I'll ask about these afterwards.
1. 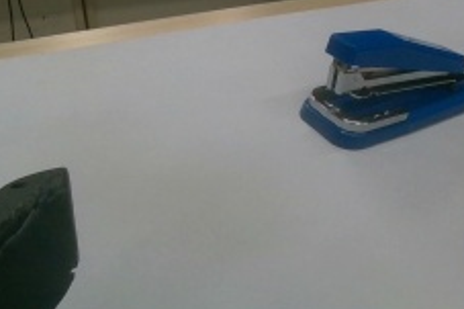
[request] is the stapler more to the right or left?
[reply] right
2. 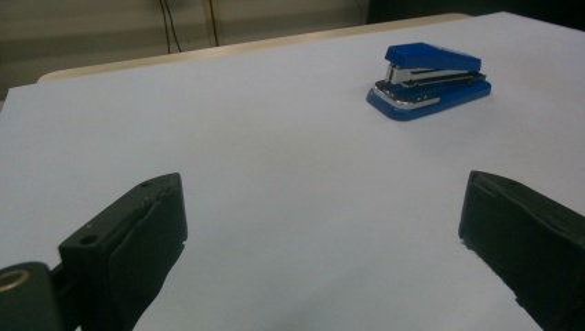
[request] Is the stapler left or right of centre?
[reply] right
